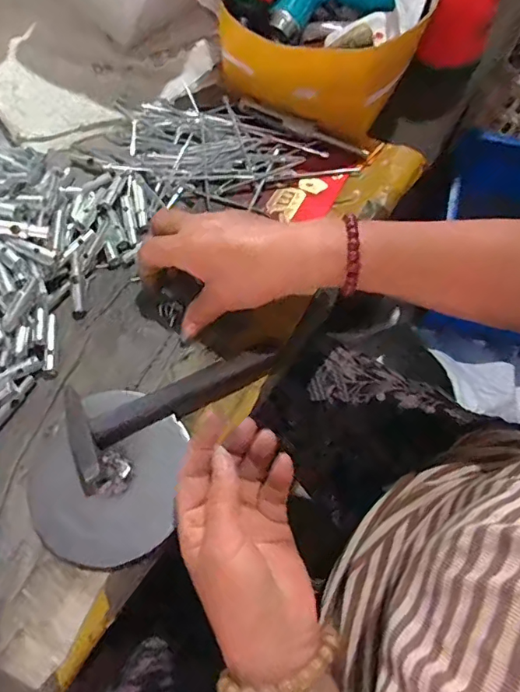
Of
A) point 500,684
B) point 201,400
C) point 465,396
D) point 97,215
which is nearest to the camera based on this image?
point 500,684

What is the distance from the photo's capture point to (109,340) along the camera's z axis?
0.433 m

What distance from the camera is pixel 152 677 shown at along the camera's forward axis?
1.542 feet

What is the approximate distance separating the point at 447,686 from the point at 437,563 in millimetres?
72

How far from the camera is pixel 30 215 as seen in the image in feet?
1.422

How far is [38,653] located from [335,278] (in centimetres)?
33.5

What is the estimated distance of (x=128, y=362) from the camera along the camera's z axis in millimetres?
424

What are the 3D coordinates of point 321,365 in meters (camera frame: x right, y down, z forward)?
(0.069, 0.021, 0.570)

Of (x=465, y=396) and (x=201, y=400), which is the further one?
(x=465, y=396)

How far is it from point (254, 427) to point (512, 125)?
928mm

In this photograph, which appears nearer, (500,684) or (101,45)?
(500,684)

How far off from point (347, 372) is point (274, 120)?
10.84 inches

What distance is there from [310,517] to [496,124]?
857 mm

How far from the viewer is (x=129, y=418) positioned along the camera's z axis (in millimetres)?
387

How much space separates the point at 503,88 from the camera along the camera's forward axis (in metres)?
0.908

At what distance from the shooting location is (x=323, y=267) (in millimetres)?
351

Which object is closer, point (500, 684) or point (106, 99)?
point (500, 684)

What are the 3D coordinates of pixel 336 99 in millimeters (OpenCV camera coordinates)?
(70, -225, 459)

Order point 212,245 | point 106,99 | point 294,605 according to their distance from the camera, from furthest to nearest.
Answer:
point 106,99 > point 212,245 > point 294,605

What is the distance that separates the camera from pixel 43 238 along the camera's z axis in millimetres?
421

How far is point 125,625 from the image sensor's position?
496 millimetres

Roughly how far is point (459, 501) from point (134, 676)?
0.340 metres

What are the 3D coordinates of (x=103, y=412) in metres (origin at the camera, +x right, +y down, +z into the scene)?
(-0.122, 0.052, 0.394)
